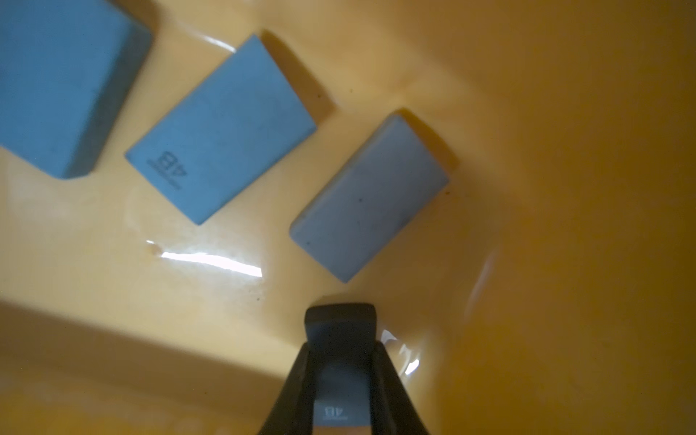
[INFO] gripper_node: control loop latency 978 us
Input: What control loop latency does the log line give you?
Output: The log line gives a control loop latency of 978 us.
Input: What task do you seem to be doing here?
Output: I seem to be picking up or putting down an eraser in a yellow-orange container.
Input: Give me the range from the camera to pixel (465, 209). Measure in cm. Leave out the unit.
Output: 8.1
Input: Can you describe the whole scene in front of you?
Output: I see a shiny yellow-orange surface, like the inside of a tray or bin, with several block-shaped erasers on it. Some are blue, one is greyish, and a dark one is between my gripper's fingers. The picture is a little blurry, with bright reflections on the surface.
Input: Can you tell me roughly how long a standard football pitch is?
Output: A standard football pitch is roughly 105 metres long.
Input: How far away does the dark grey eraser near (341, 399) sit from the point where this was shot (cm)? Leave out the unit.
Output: 9.0
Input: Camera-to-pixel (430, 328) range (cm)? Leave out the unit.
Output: 9.6
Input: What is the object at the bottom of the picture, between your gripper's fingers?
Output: A dark eraser marked 4B
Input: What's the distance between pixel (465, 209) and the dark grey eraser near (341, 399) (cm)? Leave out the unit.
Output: 7.8
